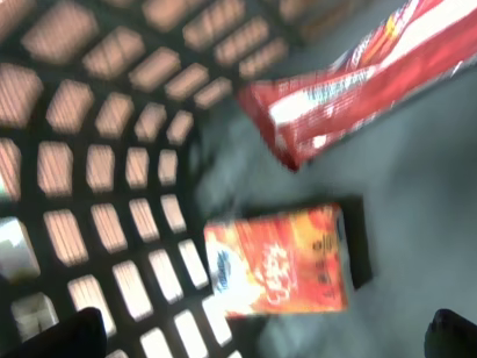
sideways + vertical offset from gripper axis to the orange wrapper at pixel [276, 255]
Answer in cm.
0.7 centimetres to the right, 3.6 centimetres down
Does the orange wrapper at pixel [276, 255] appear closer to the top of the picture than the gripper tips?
Yes
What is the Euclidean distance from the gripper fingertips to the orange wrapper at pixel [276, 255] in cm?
About 9.4 centimetres
